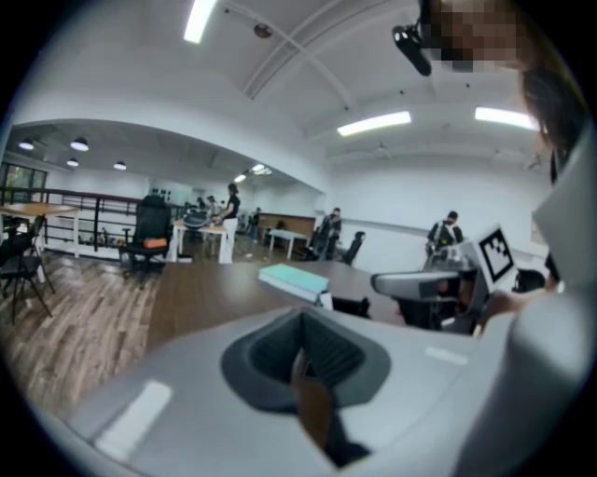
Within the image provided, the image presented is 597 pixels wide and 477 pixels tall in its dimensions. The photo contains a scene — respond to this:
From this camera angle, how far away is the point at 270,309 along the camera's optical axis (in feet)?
1.198

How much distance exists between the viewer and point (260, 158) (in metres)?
2.507

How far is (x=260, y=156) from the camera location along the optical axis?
250.0cm

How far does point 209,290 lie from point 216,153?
18.760ft

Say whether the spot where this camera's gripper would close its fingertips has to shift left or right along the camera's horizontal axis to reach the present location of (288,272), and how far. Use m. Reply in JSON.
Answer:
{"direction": "left", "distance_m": 0.053}

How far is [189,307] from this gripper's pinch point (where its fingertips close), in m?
0.347

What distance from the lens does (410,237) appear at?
2.511 metres

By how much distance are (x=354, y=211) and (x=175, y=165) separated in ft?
22.000

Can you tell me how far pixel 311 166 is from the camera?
11.087 feet

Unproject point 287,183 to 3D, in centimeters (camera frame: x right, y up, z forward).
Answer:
(-46.6, 225.4, 547.2)

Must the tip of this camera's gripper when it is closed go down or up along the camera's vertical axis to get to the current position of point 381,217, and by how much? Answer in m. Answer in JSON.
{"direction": "up", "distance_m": 0.531}

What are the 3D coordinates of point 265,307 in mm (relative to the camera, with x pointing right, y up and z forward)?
(-96, -197, 368)

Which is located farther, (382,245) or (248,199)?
(248,199)

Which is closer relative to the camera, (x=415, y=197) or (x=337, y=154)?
(x=415, y=197)

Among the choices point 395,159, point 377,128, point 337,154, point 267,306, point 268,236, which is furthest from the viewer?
point 268,236

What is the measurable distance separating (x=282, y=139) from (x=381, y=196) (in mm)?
2602

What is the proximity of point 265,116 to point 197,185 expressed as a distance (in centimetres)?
438.1

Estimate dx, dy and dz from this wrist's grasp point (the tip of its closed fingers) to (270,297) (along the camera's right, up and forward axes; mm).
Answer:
(-99, -139, 320)

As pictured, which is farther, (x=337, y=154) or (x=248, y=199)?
(x=248, y=199)

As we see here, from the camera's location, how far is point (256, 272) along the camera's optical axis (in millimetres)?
613

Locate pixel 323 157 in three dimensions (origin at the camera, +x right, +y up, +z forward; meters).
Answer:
(0.668, 2.252, 3.579)

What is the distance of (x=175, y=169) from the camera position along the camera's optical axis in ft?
13.746

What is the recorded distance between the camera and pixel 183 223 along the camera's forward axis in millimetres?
1495

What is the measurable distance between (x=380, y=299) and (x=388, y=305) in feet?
0.171

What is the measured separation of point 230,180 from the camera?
219.27 inches

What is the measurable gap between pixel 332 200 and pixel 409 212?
2020mm

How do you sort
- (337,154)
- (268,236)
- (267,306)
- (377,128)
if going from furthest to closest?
(268,236) > (337,154) > (377,128) > (267,306)
